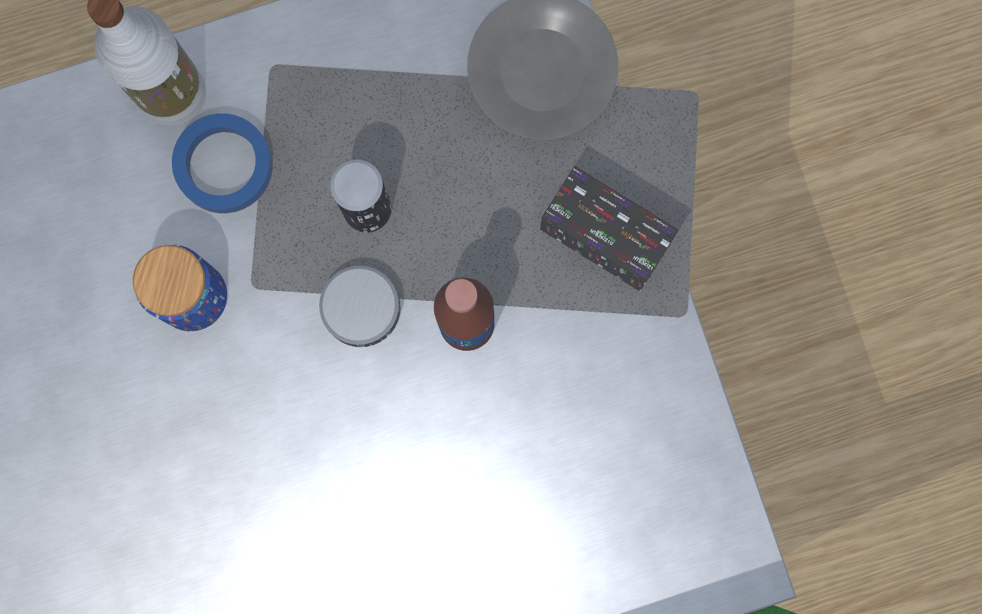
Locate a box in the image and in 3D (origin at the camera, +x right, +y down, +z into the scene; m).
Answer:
(607, 228), at (0.121, -0.082, 1.646)

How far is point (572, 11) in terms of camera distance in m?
1.736

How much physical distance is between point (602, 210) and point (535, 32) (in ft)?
0.773

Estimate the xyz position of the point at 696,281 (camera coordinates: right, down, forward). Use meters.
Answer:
(0.343, -0.043, 2.625)

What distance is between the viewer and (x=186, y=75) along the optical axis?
1647mm

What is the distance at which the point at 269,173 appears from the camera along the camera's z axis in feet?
5.645

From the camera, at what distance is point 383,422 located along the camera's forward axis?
170.0cm

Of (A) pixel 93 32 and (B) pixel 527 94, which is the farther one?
(A) pixel 93 32

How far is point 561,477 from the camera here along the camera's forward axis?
5.546ft

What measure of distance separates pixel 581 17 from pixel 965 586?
131.2 centimetres

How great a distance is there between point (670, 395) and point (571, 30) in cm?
41.6

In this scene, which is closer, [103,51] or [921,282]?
[103,51]

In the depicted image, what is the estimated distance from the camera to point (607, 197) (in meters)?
1.650

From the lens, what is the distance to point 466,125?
1.738 m

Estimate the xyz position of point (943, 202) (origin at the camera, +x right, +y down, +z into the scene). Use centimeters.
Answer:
(75.6, -17.5, 263.8)

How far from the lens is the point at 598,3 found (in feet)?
8.814

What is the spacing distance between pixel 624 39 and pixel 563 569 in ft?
4.096

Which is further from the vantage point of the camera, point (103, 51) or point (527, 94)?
point (527, 94)
